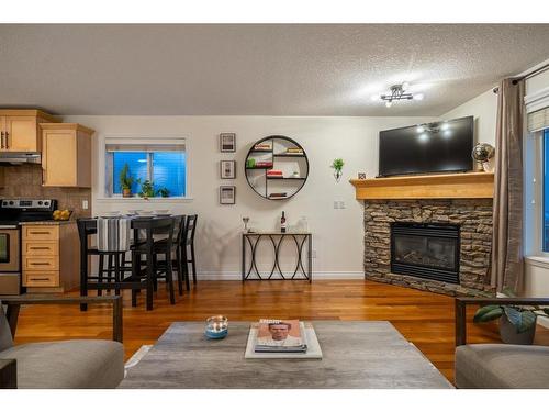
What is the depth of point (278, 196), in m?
4.496
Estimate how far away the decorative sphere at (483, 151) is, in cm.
344.7
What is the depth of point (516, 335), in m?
2.346
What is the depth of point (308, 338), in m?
1.477
